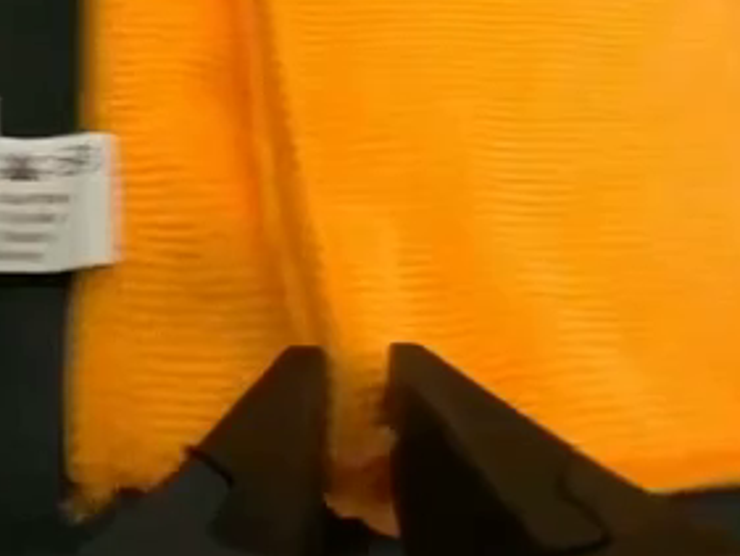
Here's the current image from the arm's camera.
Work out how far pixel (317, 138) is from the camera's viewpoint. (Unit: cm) 12.8 cm
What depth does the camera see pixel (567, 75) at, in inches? 5.7 in
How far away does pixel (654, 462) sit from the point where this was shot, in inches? 5.2 in
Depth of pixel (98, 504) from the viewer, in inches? 4.2 in
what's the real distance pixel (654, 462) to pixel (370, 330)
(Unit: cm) 4.7 cm
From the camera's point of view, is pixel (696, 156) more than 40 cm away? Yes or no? No
